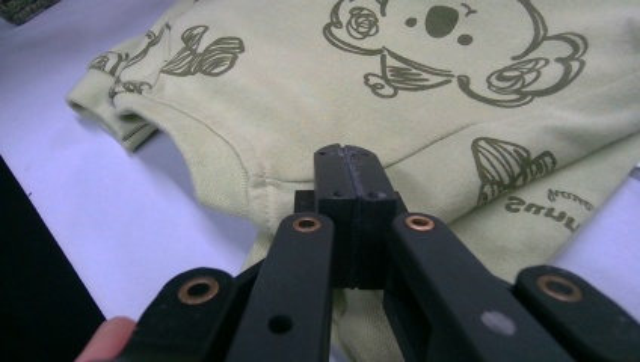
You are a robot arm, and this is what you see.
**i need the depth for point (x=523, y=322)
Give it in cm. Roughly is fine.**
5 centimetres

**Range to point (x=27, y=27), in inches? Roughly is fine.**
11 inches

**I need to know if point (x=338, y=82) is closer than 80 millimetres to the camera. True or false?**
false

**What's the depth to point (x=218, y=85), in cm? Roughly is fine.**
13 centimetres

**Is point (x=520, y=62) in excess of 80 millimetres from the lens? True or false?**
true

